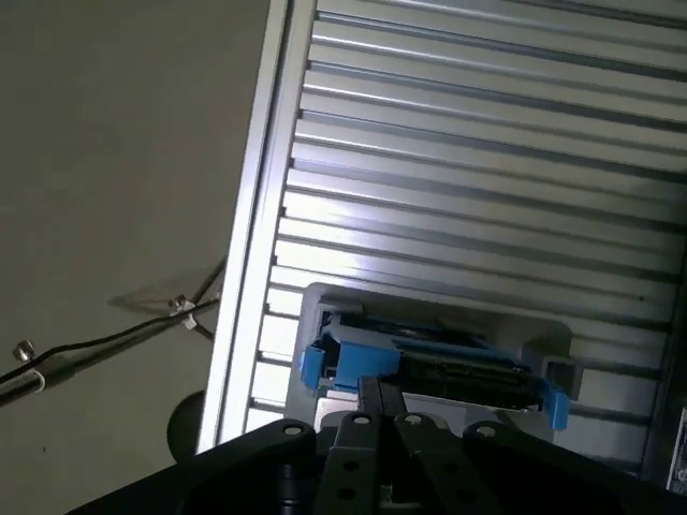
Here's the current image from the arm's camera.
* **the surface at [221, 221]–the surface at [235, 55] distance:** 45.7 cm
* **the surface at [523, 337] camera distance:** 34.5 cm
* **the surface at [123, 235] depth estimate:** 116.0 cm
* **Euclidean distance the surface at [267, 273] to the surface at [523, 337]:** 21.5 cm
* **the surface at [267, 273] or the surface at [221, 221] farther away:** The surface at [221, 221]
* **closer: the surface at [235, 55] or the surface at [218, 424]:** The surface at [218, 424]
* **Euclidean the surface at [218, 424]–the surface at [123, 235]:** 97.6 cm
